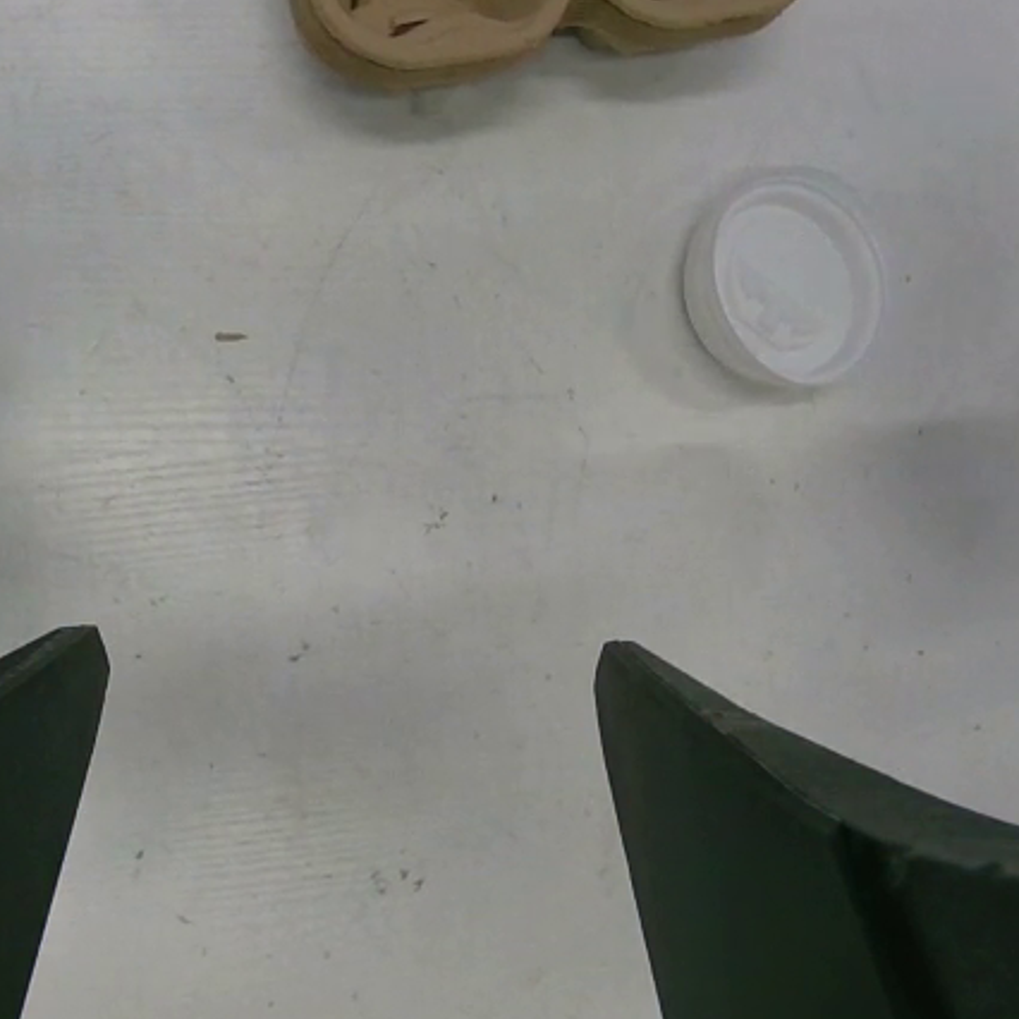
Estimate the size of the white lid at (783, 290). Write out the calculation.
Actual span ≈ 9.5 cm
Edges: (783, 171), (783, 383)
Span in pixels = 383 − 171 = 212 px
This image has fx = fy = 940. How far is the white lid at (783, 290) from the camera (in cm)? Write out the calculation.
Depth = focal length × actual span / span in pixels = 940 × 9.5 / 212 = 42.1 cm
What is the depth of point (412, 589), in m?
0.391
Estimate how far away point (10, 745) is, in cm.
11.4
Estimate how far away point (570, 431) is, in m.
0.406
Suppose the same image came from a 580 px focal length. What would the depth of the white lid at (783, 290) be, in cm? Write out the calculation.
Depth = focal length × actual span / span in pixels = 580 × 9.5 / 212 = 26.0 cm
